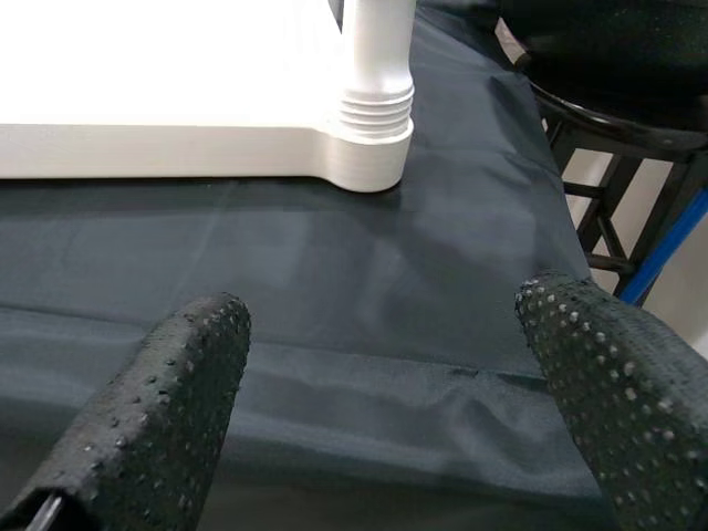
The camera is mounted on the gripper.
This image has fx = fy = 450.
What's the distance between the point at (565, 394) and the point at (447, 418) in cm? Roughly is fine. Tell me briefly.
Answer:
It comes to 12 centimeters.
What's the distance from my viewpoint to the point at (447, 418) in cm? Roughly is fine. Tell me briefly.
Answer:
19 centimeters.
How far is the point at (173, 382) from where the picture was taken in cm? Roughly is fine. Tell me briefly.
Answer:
I'd estimate 7 centimeters.
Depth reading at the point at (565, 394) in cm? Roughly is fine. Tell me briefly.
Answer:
Roughly 8 centimeters.
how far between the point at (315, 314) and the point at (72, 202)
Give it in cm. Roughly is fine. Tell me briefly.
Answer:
~17 centimeters
